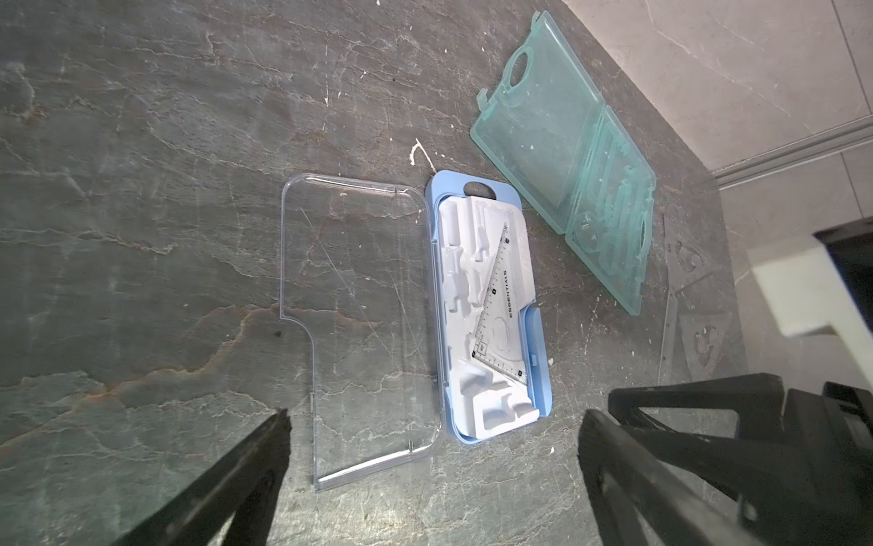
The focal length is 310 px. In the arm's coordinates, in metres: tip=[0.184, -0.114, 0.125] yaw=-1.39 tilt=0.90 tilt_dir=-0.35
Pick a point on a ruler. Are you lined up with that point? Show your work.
Ruler: pixel (498, 336)
Going straight down, the gripper lands at: (334, 394)
Offset right in the image ~ 0.123 m
Offset up in the image ~ 0.035 m
Image right, in the arm's axes = (cos(yaw), sin(yaw)) = (cos(-1.39), sin(-1.39)) = (0.180, -0.984)
Image up, in the arm's axes = (-sin(yaw), cos(yaw)) = (0.984, 0.180)
Move = offset right * image right + offset up * image up = 0.123 * (0.180, -0.984) + 0.035 * (0.984, 0.180) = (0.057, -0.115) m
New position = tip + move = (0.184, -0.114) + (0.057, -0.115) = (0.241, -0.229) m
Length of the move = sqrt(0.057**2 + (-0.115)**2) = 0.128 m
Lined up (within 0.02 m)? 0.128 >= 0.02, so no
